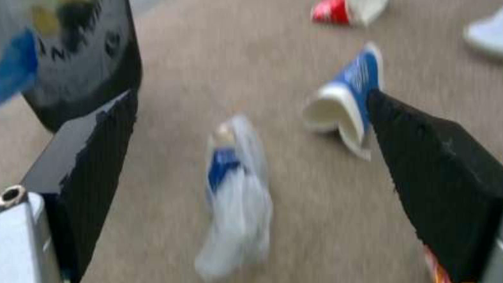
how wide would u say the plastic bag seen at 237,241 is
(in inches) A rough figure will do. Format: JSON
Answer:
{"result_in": 3}
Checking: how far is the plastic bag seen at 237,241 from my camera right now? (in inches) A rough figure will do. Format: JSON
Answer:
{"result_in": 11}
